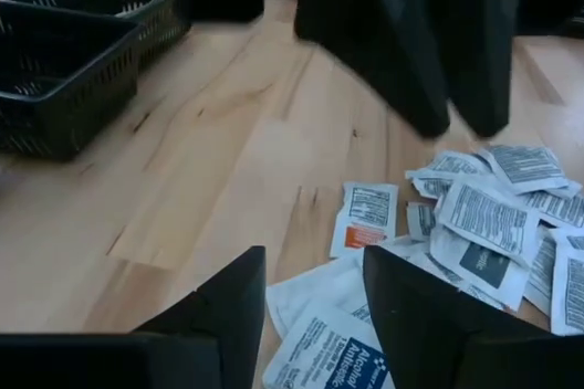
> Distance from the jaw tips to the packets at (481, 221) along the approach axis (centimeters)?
8 centimeters more.
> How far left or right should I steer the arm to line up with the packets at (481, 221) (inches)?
Best guess: 4 inches right.
